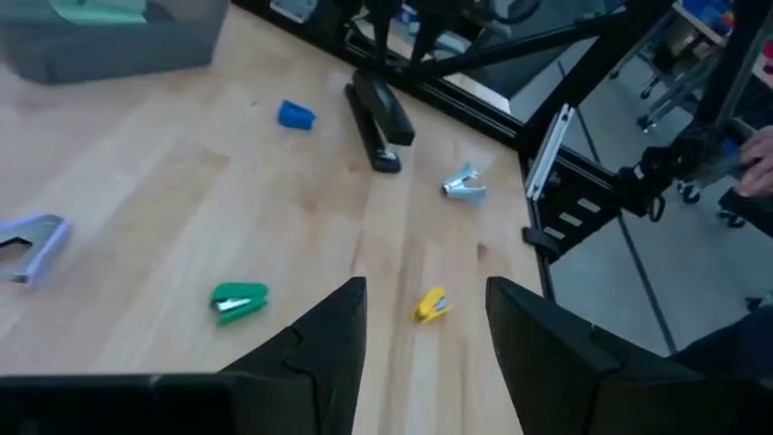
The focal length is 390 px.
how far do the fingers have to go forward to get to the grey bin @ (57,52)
0.244 m
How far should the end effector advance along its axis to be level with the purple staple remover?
0.132 m
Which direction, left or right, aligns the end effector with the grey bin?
Left
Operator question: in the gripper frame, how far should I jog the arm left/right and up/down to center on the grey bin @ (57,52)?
Left: 0.280 m, up: 0.077 m
